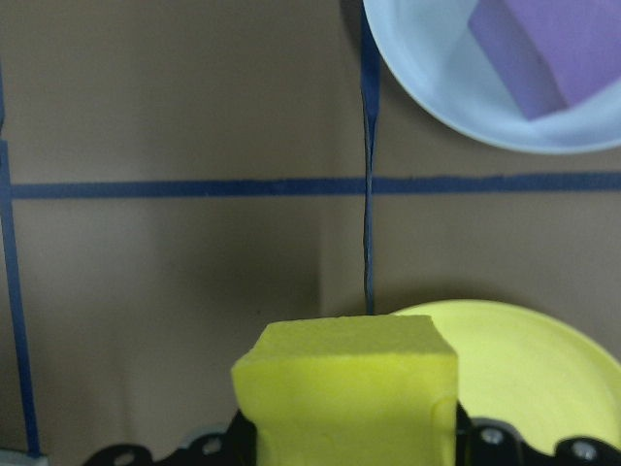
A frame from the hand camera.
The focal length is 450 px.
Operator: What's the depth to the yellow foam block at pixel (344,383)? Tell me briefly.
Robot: It's roughly 0.131 metres from the lens.
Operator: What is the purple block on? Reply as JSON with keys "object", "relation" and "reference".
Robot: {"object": "purple block", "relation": "on", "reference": "pale blue-white plate"}
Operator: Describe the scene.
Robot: A black gripper at the bottom of the view has a yellow block between its fingers, with a yellow plate just to the right. At the top right, a purple block sits on a pale blue-white plate. The brownish surface is marked with blue lines that divide it into sections.
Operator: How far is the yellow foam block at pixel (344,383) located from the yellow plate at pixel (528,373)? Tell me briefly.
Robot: Approximately 0.159 metres.
